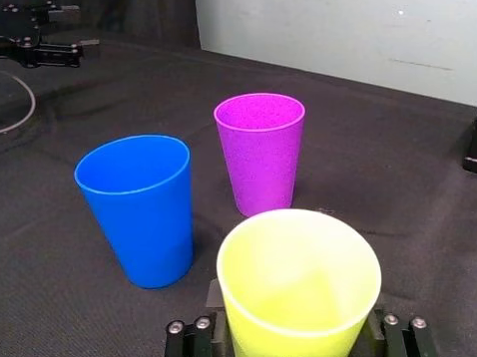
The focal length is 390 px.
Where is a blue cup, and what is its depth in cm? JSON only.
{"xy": [135, 178], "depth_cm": 25.6}
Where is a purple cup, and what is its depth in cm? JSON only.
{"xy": [260, 139], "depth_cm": 25.1}
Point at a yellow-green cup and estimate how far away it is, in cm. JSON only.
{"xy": [300, 277], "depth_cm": 17.8}
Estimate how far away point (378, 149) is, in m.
0.386
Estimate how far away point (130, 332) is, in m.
0.221
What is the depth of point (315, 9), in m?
0.821
